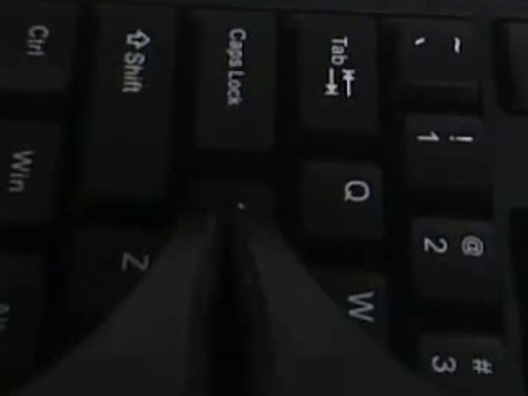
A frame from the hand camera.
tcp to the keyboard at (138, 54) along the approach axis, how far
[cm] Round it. 4
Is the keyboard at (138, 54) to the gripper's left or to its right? left
